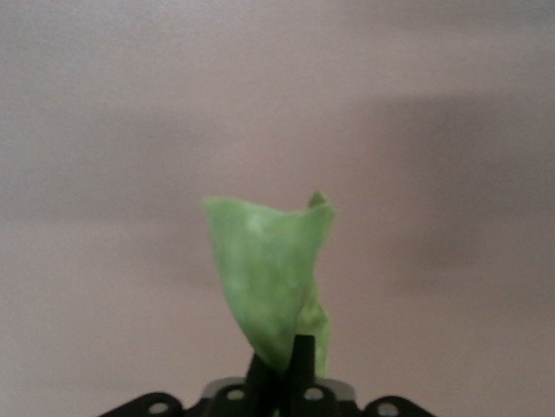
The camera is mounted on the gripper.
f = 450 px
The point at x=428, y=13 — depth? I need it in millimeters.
About 227 mm

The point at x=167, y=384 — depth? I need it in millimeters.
About 382 mm

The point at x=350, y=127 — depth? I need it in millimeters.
About 260 mm

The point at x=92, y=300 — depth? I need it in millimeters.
About 351 mm

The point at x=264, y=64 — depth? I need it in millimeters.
About 252 mm

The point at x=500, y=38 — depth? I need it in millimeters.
About 226 mm

